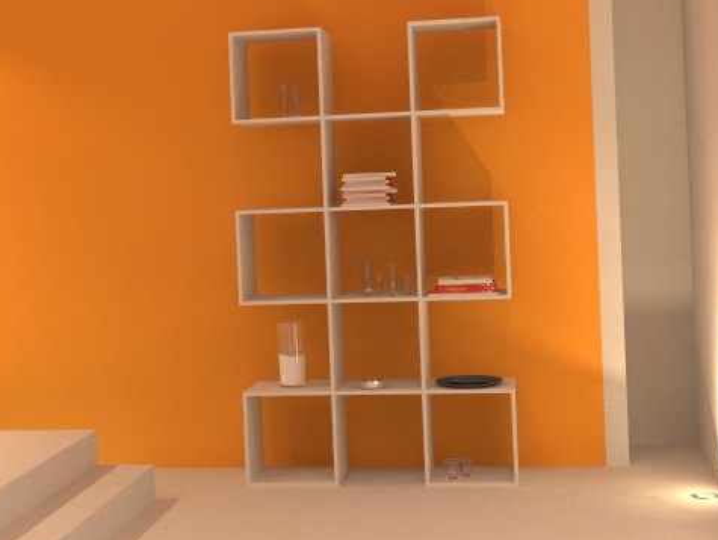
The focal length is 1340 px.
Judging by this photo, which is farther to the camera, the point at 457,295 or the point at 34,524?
the point at 457,295

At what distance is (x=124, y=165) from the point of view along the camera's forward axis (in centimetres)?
632

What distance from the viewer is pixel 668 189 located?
21.4 feet

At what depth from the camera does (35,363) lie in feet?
21.1

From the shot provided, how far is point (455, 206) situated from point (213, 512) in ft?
5.80

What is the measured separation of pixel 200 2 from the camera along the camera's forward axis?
623cm

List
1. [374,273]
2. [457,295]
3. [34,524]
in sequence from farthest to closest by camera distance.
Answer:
[374,273]
[457,295]
[34,524]

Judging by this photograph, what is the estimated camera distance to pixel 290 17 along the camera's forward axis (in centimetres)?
618

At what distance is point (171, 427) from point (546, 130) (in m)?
2.23

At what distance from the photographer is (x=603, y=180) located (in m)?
6.07

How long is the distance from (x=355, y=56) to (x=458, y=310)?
126cm

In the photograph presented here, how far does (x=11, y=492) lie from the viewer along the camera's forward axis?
188 inches

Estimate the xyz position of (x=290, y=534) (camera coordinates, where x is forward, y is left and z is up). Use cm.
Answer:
(512, 26, -100)

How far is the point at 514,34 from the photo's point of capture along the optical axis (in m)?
6.07

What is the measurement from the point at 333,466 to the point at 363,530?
1100mm

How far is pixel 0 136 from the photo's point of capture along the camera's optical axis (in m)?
6.38

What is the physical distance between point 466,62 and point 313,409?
5.74 feet

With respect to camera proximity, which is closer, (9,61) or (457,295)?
(457,295)

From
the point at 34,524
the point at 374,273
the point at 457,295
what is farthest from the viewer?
the point at 374,273

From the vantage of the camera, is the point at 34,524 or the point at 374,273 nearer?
the point at 34,524

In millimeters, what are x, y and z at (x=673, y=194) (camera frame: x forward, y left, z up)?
(6534, -1506, 367)

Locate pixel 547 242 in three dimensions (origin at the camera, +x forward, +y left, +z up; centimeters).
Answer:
(612, -85, 13)

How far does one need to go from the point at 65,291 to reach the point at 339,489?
65.4 inches
